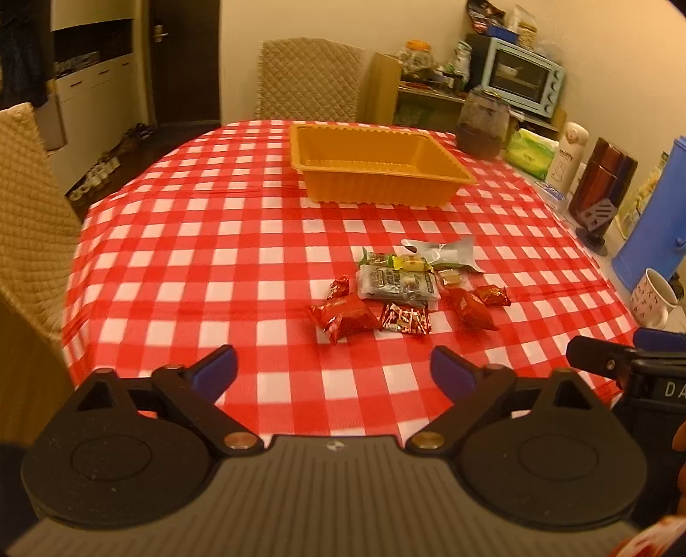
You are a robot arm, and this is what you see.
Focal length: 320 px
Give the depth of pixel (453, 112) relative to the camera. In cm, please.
148.4 cm.
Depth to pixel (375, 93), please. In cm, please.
129.6 cm.
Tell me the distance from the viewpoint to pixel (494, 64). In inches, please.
41.9 in.
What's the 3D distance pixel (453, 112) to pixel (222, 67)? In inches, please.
47.7 in.
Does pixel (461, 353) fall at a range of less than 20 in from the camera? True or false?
True.
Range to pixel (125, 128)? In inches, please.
90.8 in.
